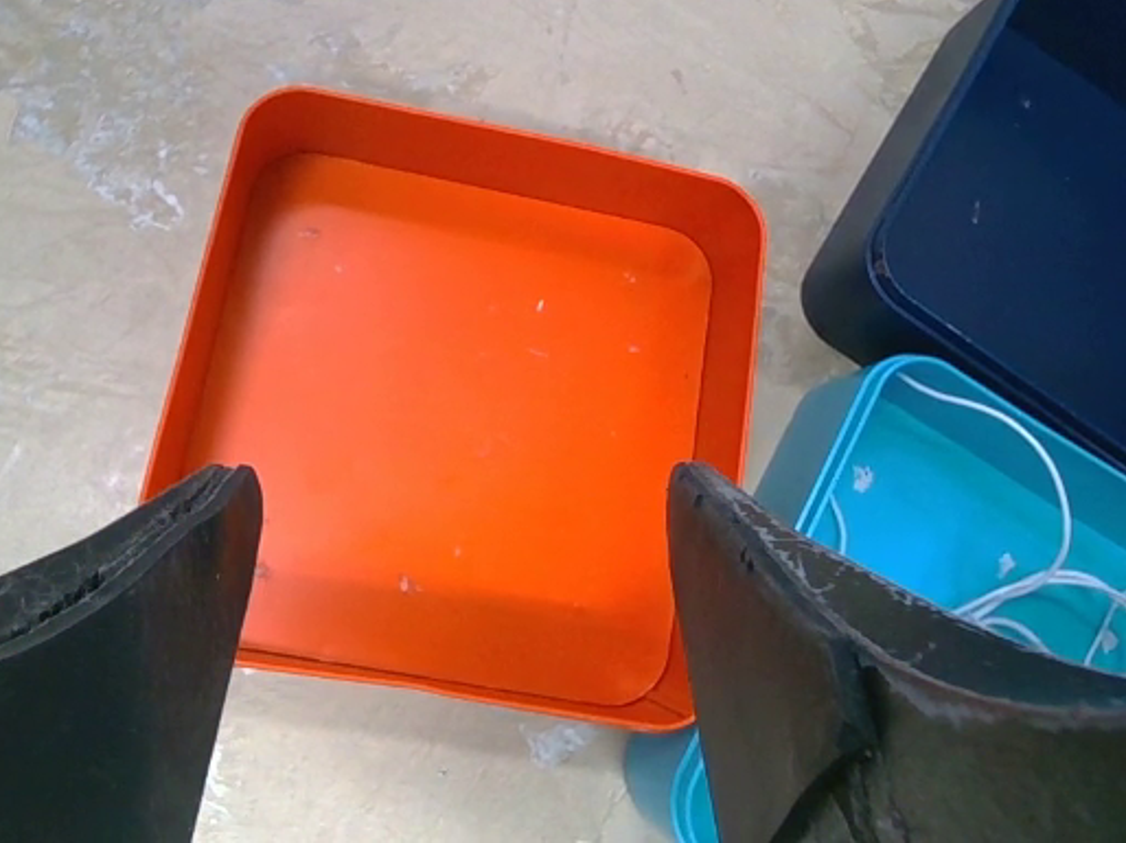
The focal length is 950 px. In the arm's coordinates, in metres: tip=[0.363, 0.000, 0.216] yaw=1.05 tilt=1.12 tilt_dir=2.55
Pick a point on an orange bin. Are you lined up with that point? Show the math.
Orange bin: pixel (465, 351)
Spot straight below the gripper: (399, 551)
Offset right in the picture ≈ 0.023 m
Offset up in the picture ≈ 0.074 m
Picture right, in the arm's axes = (cos(yaw), sin(yaw)) = (cos(1.05), sin(1.05)) = (0.498, 0.867)
Picture up, in the arm's axes = (-sin(yaw), cos(yaw)) = (-0.867, 0.498)
Move = offset right * picture right + offset up * picture up = 0.023 * (0.498, 0.867) + 0.074 * (-0.867, 0.498) = (-0.053, 0.057) m
New position = tip + move = (0.363, 0.000) + (-0.053, 0.057) = (0.310, 0.057) m
Distance to move = sqrt((-0.053)^2 + 0.057^2) = 0.078 m
Lined up (within 0.02 m)? 0.078 >= 0.02, so no
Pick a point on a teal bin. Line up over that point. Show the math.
Teal bin: pixel (903, 476)
Spot straight below the gripper: (399, 551)
Offset right in the picture ≈ 0.198 m
Offset up in the picture ≈ 0.031 m
Picture right, in the arm's axes = (cos(yaw), sin(yaw)) = (cos(1.05), sin(1.05)) = (0.498, 0.867)
Picture up, in the arm's axes = (-sin(yaw), cos(yaw)) = (-0.867, 0.498)
Move = offset right * picture right + offset up * picture up = 0.198 * (0.498, 0.867) + 0.031 * (-0.867, 0.498) = (0.072, 0.187) m
New position = tip + move = (0.363, 0.000) + (0.072, 0.187) = (0.435, 0.187) m
Distance to move = sqrt(0.072^2 + 0.187^2) = 0.200 m
Lined up already (within 0.02 m)? 0.200 >= 0.02, so no
